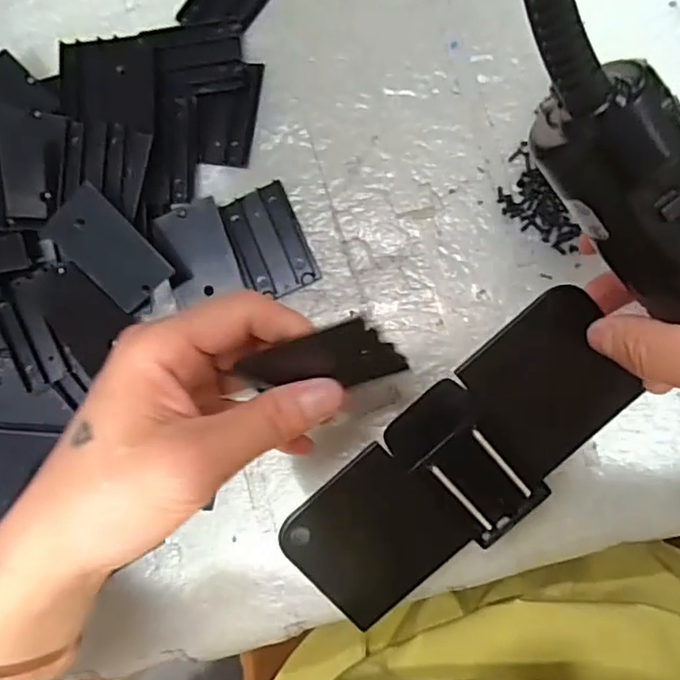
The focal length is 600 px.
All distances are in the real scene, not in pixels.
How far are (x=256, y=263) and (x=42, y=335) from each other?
10.9cm

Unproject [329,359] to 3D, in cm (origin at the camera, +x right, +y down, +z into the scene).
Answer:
(-0.4, 0.7, 21.6)

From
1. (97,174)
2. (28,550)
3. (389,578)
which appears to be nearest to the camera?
(28,550)

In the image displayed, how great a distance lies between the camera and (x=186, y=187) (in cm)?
30.7

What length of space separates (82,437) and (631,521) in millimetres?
236

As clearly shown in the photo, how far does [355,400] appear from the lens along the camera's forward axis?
0.965ft

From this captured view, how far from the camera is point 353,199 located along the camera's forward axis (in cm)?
30.3

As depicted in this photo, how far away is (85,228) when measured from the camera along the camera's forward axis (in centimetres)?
28.7

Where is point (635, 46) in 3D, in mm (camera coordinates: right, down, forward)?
(141, -140, 290)

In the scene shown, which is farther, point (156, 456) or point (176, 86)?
point (176, 86)

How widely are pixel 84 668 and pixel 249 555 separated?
0.10m

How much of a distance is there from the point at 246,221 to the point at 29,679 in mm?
214

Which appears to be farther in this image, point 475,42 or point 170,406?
point 475,42

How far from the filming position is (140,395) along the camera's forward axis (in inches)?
7.95

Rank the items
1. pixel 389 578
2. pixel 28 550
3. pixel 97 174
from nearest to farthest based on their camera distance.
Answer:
pixel 28 550 → pixel 389 578 → pixel 97 174

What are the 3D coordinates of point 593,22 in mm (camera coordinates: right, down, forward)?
(123, -154, 296)

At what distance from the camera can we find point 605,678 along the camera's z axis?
26.8cm

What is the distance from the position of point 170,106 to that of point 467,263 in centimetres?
16.7

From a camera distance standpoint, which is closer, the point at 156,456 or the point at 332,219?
the point at 156,456

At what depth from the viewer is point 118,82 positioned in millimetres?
306

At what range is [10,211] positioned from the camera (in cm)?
28.6

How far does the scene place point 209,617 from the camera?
0.972 feet
